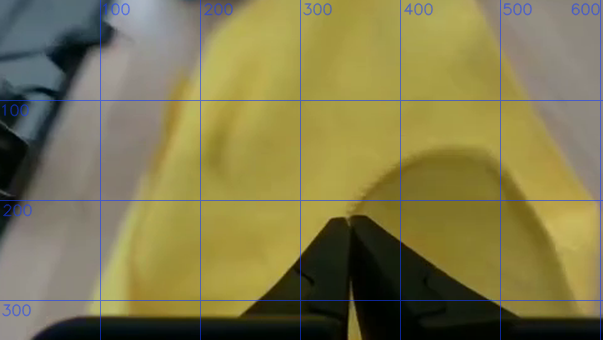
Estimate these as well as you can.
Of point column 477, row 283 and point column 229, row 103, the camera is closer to point column 477, row 283.
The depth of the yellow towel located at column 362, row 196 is 19.5 centimeters.
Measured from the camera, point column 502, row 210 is 17.9 centimeters away.
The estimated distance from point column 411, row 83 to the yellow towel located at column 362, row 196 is 6.0 centimeters.
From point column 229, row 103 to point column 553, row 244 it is 16.8 centimeters.
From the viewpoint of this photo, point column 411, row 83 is 19.6 centimeters away.
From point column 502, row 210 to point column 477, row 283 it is 3.4 centimeters.
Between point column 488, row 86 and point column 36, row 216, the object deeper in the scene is point column 36, row 216.
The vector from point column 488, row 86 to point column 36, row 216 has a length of 28.0 centimeters.
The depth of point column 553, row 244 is 17.0 centimeters.
